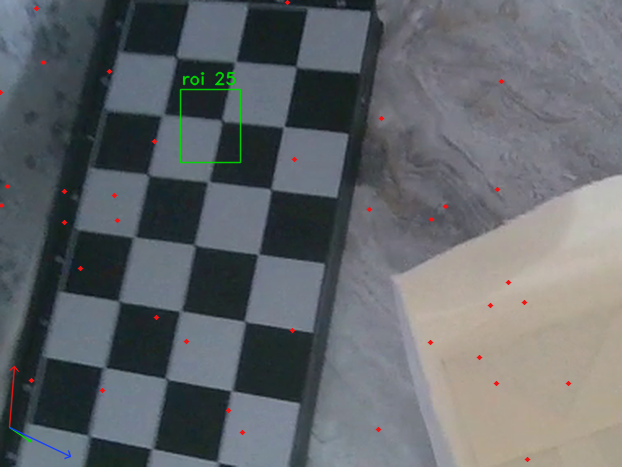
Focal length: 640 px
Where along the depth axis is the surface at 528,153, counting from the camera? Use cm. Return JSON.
{"value_cm": 39.8}
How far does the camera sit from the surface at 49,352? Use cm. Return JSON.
{"value_cm": 39.1}
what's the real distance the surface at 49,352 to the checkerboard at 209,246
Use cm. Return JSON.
{"value_cm": 11.6}
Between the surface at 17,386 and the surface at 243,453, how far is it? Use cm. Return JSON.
{"value_cm": 14.5}
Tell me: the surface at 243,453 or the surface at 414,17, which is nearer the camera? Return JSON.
{"value": "surface at 243,453"}
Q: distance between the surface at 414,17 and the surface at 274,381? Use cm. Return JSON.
{"value_cm": 26.1}
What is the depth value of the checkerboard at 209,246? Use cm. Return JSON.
{"value_cm": 38.5}
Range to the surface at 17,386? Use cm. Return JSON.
{"value_cm": 38.7}
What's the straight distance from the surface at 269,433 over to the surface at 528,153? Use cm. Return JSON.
{"value_cm": 23.2}
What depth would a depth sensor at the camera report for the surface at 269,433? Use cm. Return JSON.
{"value_cm": 34.9}
